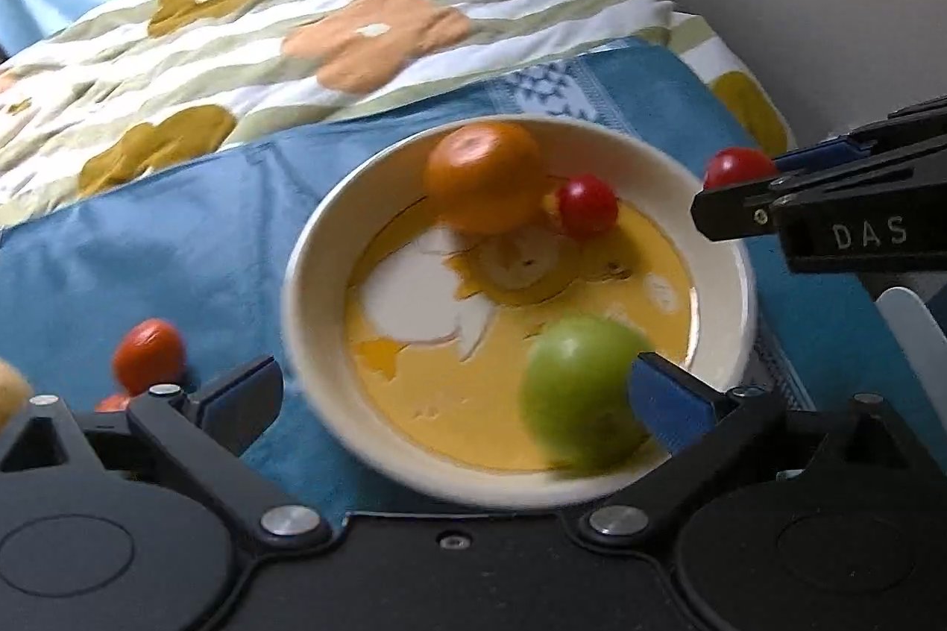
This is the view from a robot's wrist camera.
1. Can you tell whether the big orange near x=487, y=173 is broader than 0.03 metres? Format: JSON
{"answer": true}
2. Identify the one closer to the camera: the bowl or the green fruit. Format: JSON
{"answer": "green fruit"}
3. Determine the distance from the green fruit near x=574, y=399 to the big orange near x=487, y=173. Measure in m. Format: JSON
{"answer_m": 0.117}
